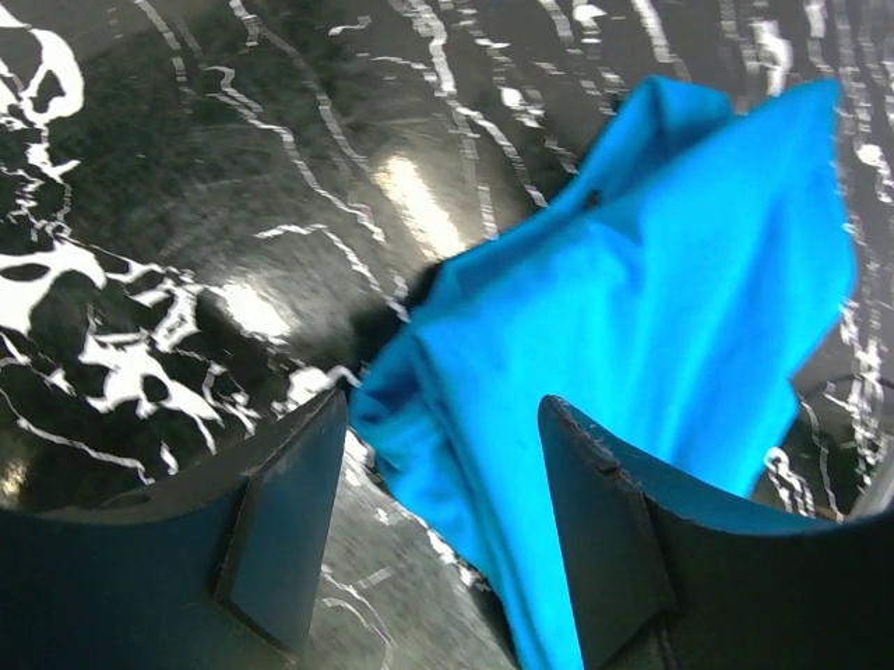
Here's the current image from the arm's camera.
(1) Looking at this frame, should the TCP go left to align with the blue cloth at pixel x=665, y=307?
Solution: No
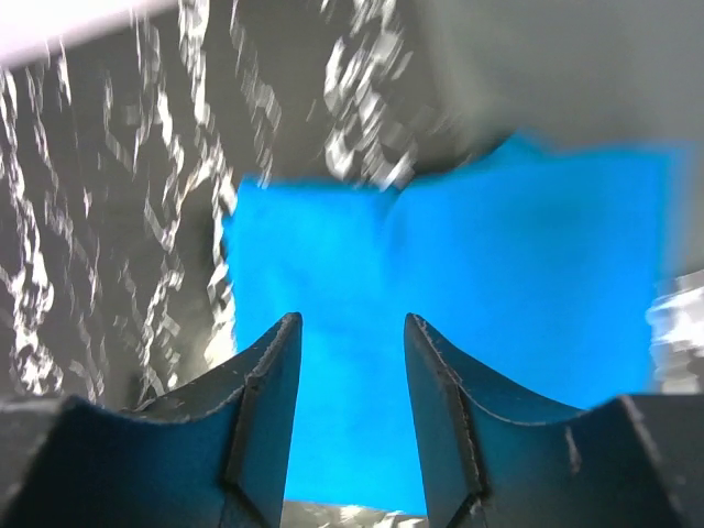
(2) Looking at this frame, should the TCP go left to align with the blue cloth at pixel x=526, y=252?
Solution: No
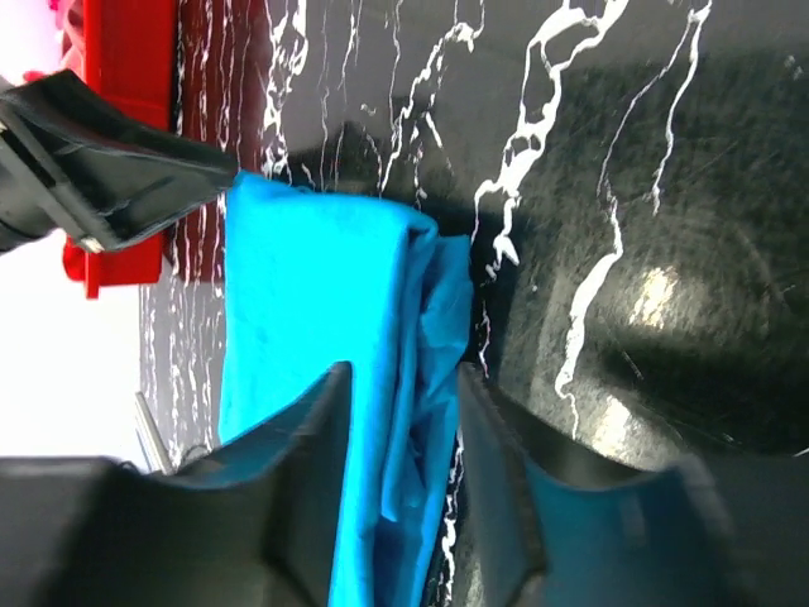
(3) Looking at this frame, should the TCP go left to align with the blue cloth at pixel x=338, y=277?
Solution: Yes
